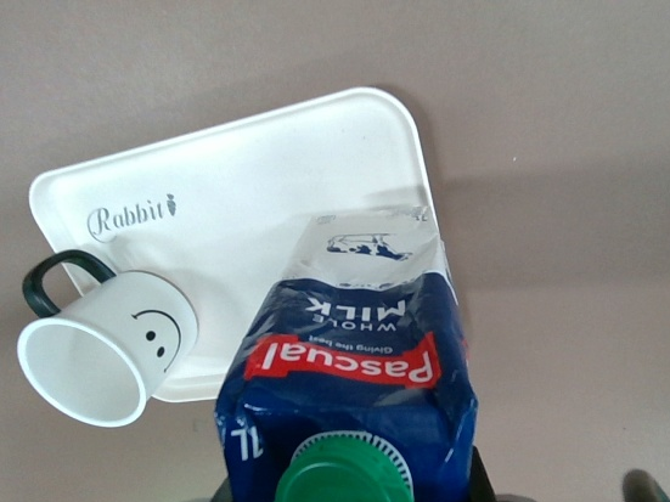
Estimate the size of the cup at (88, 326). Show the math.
Physical size ≈ 11.5 cm
Edges: (26, 278), (161, 382)
Apparent size = √((161 − 26)² + (382 − 278)²) = 170 px
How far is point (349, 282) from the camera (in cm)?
18.2
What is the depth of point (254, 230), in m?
0.351
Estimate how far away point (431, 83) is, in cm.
28.8
